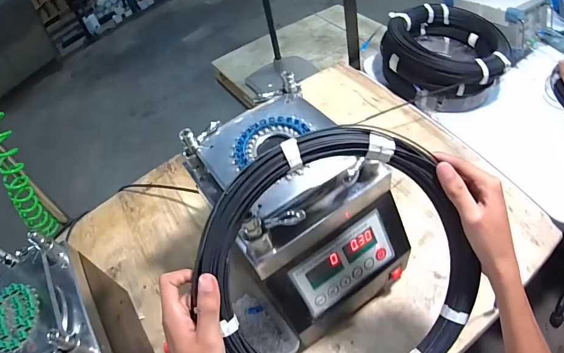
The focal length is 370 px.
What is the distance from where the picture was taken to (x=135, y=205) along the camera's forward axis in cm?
83.7

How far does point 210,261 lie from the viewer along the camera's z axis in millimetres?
350

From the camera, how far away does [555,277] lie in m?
1.123

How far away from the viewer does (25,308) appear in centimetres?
38.8

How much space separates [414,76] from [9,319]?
95.4 cm

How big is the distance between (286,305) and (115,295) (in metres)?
0.413

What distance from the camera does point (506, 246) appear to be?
1.092 ft

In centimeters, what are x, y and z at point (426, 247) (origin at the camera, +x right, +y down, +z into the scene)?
(26.9, 12.7, 64.5)

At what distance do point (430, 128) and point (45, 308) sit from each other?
0.834 metres

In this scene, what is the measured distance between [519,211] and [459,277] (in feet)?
1.288

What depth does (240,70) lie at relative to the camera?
223.1 cm

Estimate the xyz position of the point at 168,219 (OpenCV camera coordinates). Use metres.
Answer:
(-0.251, 0.092, 0.792)

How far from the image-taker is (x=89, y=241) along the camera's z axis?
0.800 m

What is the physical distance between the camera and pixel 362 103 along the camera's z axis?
0.904 metres

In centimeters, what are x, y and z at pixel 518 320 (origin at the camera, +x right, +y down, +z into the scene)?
(24.8, 14.3, 30.8)

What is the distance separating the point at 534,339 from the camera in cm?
29.8

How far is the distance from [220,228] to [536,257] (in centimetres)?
60.3
